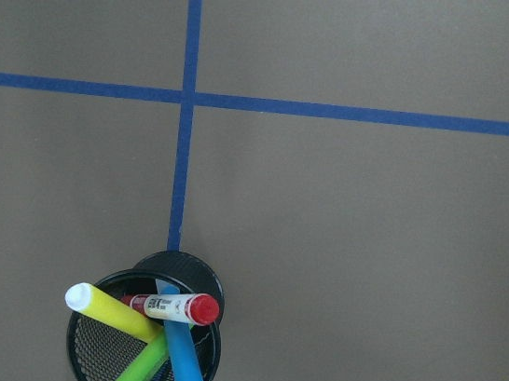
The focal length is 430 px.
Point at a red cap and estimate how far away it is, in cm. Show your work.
Pixel: (204, 309)
Edges: (204, 293), (204, 324)
Size in the image = 324 - 293 = 31 px
True size ≈ 1.5 cm
Depth = focal length × true size / size in the image = 430 × 1.5 / 31 = 20.8 cm
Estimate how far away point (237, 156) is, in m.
0.332
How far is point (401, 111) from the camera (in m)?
0.322
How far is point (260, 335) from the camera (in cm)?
34.3
